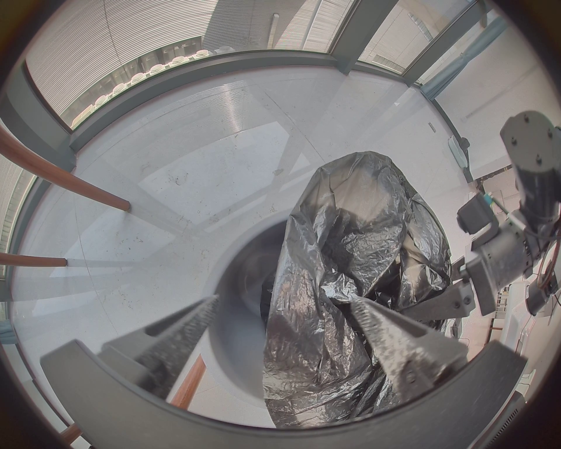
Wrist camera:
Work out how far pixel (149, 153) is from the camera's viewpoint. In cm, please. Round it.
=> about 32 cm
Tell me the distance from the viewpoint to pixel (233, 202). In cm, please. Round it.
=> about 36 cm
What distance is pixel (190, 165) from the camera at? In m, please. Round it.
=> about 0.35 m
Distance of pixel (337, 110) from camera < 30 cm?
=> no
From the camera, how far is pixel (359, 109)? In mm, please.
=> about 560 mm
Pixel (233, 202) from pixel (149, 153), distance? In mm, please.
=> about 298 mm
